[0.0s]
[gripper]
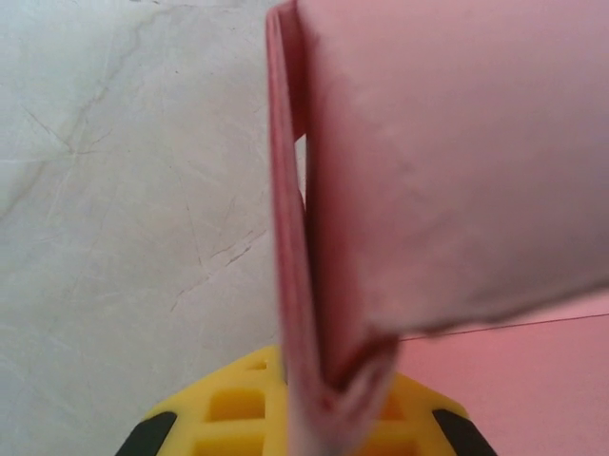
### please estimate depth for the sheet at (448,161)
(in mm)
102

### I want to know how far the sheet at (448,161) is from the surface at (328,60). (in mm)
50

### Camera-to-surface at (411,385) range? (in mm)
70

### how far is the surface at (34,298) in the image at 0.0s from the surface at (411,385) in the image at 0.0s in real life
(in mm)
116

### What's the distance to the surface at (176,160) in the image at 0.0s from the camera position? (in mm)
132

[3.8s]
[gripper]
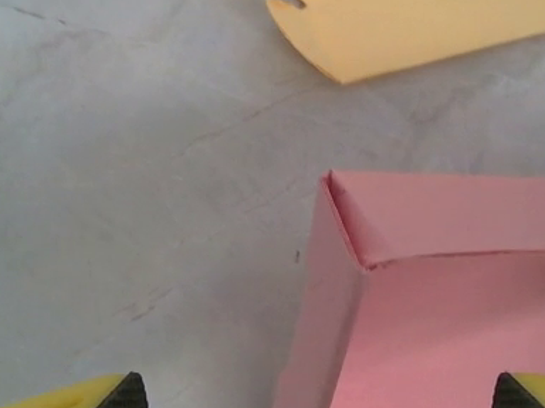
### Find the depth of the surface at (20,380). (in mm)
169

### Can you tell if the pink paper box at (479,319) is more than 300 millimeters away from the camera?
Nope

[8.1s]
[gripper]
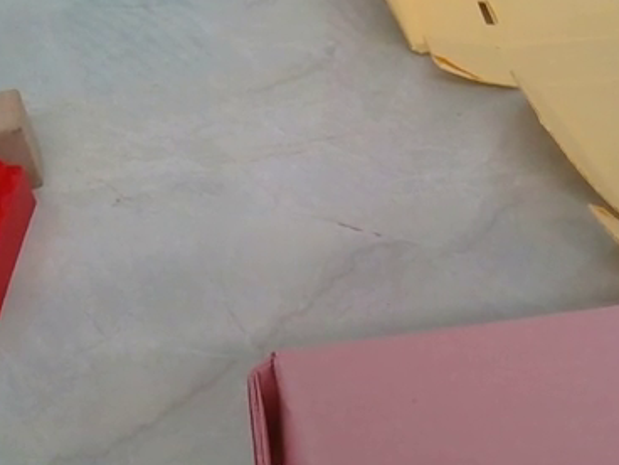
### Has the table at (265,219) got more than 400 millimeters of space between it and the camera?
Nope

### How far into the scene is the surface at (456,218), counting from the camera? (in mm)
260

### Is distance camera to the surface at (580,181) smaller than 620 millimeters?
Yep

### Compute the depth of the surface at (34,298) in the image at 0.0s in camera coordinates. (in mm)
118

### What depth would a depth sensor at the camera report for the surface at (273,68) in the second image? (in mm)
224

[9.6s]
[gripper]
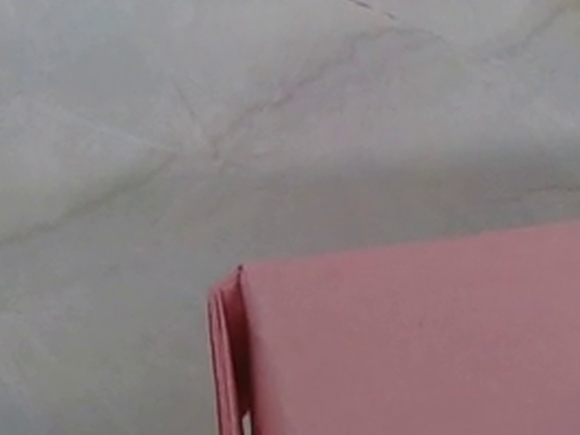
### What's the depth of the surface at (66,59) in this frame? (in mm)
212

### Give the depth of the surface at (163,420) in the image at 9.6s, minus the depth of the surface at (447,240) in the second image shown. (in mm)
55

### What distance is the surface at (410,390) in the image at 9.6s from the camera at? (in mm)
67

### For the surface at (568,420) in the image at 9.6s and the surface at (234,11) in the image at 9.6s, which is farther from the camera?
surface at (234,11) in the image at 9.6s

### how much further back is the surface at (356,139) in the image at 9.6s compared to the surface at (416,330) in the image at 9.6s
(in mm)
137

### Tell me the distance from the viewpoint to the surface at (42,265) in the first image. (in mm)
120

